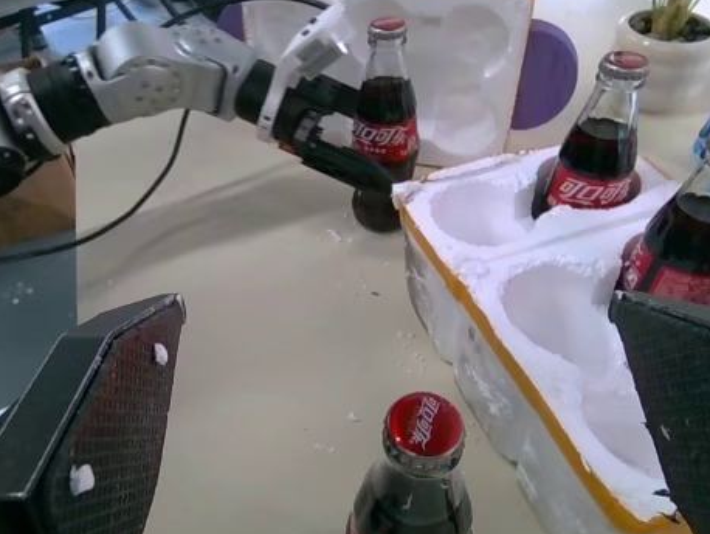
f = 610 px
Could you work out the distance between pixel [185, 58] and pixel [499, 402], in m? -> about 0.319 metres
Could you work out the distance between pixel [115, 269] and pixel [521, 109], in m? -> about 0.388 metres
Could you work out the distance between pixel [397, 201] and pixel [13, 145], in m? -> about 0.277 metres
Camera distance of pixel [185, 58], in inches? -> about 17.3 inches
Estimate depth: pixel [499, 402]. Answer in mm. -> about 348 millimetres
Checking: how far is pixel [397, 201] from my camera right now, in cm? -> about 41.5 centimetres
